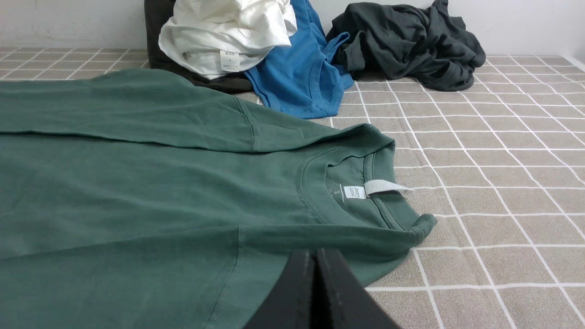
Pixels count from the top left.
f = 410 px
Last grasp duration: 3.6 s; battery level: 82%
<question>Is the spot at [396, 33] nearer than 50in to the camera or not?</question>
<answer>yes</answer>
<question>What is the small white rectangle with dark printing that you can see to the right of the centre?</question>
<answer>It is a label sewn onto the green item.</answer>
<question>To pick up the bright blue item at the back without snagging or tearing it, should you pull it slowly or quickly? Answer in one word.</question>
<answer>Slowly</answer>
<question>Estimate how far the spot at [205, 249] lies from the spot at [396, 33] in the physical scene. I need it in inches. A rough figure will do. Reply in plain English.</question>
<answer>16in or so.</answer>
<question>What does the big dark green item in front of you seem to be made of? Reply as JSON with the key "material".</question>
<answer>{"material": "fabric"}</answer>
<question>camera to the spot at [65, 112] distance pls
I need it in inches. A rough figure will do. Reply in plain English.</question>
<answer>17in.</answer>
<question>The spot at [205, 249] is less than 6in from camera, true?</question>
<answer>no</answer>
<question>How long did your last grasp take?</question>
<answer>My last grasp took 3.6 s.</answer>
